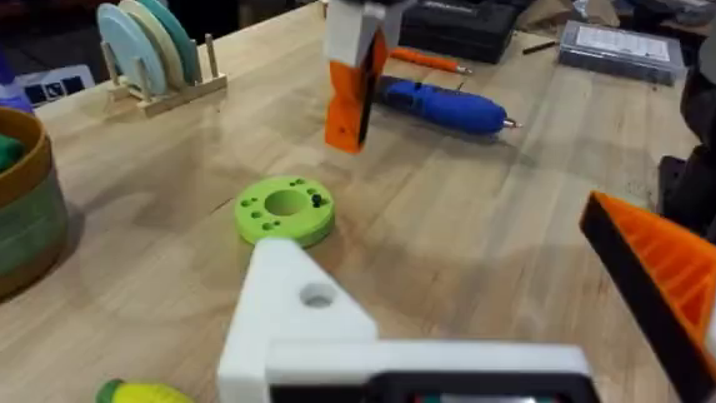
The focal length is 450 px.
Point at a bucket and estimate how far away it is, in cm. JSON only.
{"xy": [23, 207], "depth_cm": 31.4}
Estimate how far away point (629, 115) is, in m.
0.65
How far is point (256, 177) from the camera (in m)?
0.47
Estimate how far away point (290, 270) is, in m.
0.16
